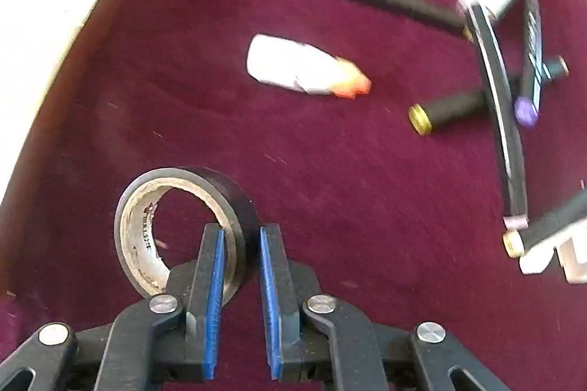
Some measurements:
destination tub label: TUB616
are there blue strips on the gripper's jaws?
yes, on the inner faces
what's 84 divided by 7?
it's 12
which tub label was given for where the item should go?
the item should go to TUB616.
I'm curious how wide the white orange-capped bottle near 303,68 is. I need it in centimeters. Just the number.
2.9
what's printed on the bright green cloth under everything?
the cloth is dark maroon, not green, and looks plain
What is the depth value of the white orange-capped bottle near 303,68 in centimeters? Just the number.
20.4
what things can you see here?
a tape roll, a small white bottle, several dark pens or markers, gripper jaws, a dark red cloth
